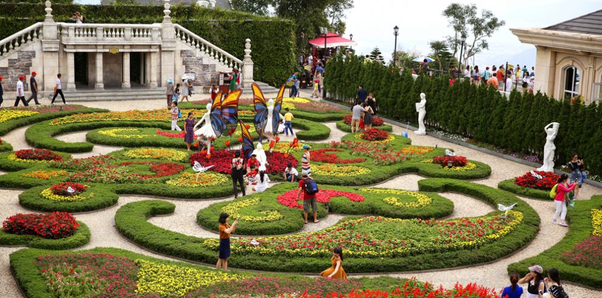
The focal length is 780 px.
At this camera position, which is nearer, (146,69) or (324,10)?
(146,69)

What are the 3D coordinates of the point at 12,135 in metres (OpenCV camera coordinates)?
(-12.79, -0.61, 34.66)

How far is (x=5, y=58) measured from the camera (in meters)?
43.6

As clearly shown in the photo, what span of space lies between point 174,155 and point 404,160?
918 centimetres

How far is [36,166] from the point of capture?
28.4 meters

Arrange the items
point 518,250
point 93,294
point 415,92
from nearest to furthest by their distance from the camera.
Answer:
point 93,294, point 518,250, point 415,92

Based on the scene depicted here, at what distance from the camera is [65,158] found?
97.6 feet

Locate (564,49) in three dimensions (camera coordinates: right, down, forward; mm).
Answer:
(11824, -4459, 35062)

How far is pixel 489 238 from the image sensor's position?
22.0 metres

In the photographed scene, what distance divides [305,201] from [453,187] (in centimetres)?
696

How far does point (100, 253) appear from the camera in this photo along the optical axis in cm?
1969

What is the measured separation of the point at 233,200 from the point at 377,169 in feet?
22.8

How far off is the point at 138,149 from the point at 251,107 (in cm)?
1183

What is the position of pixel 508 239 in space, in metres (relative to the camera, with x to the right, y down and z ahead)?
(5.87, 2.57, 22.09)

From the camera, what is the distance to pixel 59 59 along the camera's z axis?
4525 cm

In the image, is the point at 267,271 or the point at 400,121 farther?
the point at 400,121

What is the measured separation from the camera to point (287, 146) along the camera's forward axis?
108 feet

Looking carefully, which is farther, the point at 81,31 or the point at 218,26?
the point at 218,26

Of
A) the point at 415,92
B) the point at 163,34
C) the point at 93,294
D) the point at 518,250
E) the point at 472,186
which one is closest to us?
the point at 93,294

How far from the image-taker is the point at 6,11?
49.2m

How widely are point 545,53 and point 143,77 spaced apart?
2508cm

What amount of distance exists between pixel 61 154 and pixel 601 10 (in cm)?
2475

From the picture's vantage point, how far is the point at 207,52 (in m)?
49.1
